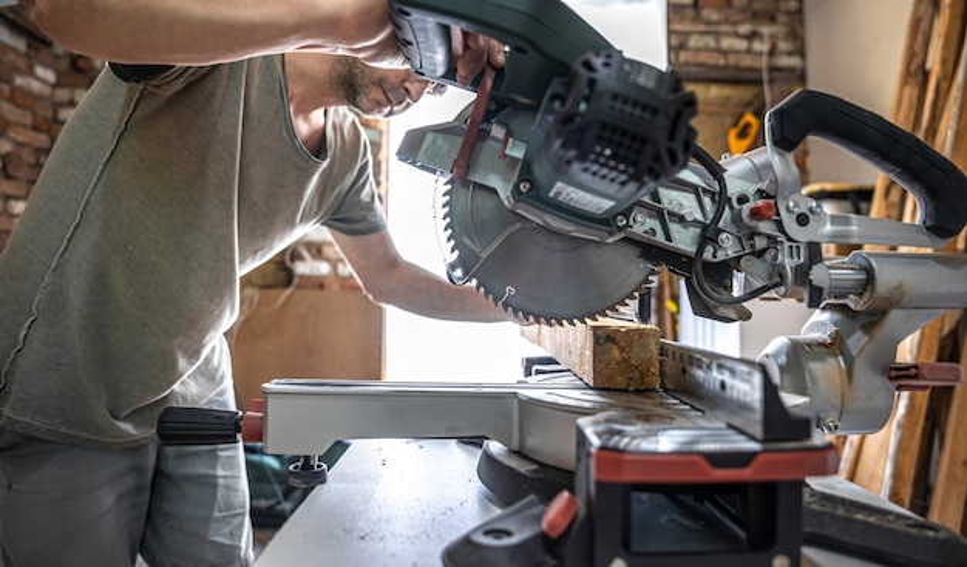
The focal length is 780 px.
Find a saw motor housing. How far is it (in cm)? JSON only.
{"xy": [606, 141], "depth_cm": 60.7}
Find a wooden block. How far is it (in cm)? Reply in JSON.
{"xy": [604, 351], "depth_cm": 84.3}
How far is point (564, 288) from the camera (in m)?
0.853
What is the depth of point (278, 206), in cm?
119.8
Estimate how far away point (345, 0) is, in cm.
73.5
